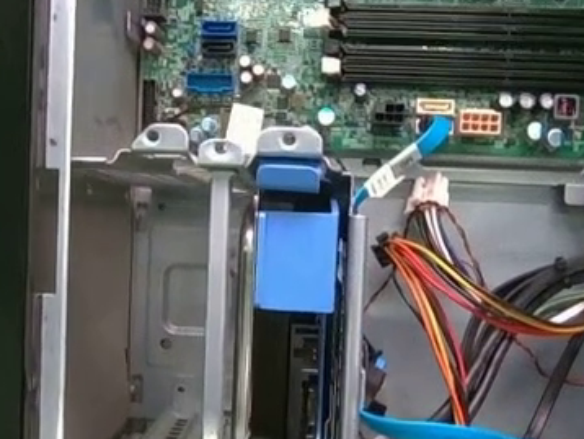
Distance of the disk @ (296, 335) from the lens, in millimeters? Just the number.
177
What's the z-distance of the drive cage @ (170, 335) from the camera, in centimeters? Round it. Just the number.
33
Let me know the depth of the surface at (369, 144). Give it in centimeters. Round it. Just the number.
31
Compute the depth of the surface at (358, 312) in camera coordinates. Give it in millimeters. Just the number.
183
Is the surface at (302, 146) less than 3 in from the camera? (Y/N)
N
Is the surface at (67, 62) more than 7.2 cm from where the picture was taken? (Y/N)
Y
